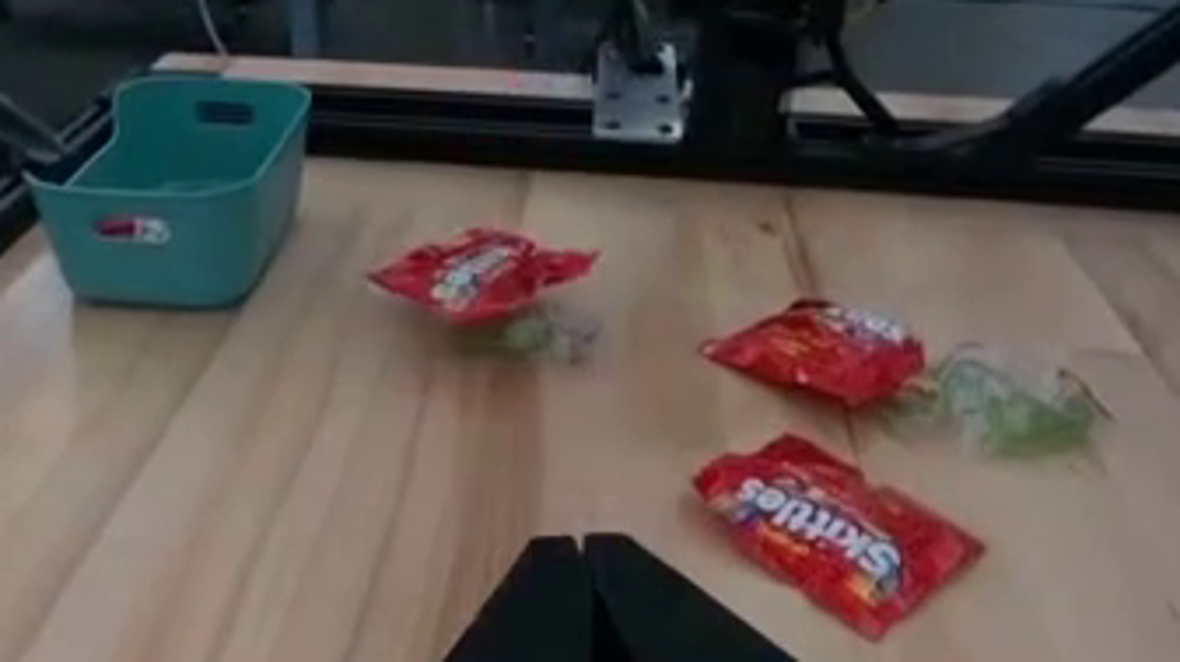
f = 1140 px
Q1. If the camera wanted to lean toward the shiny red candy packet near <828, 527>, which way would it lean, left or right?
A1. right

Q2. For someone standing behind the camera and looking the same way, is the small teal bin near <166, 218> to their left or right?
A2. left

